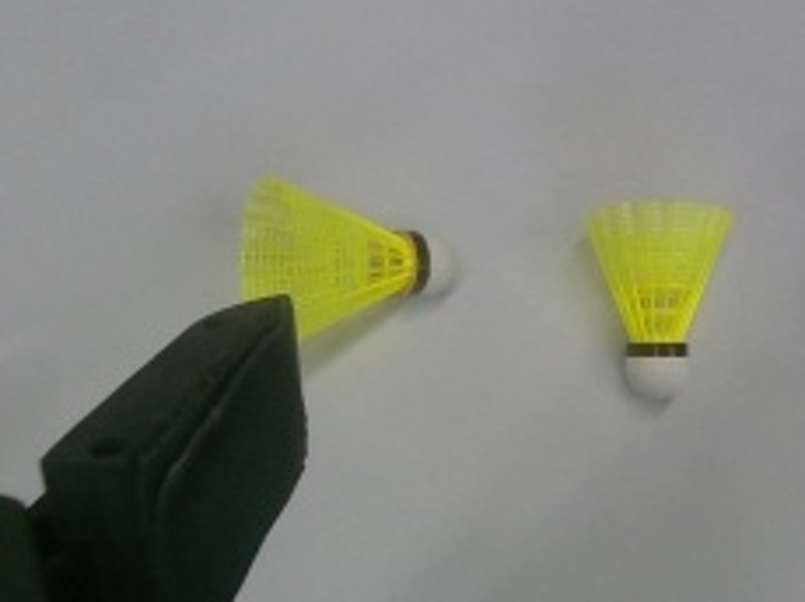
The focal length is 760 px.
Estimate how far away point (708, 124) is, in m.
0.409
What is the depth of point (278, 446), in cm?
8.5
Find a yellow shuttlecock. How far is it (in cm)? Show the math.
Pixel: (323, 257)
Endpoints: (312, 335), (359, 214)
Apparent size = √((359 - 312)² + (335 - 214)²) = 130 px
Actual size ≈ 4.8 cm
Depth = focal length · actual size / apparent size = 760 · 4.8 / 130 = 28.1 cm
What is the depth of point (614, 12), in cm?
42.2
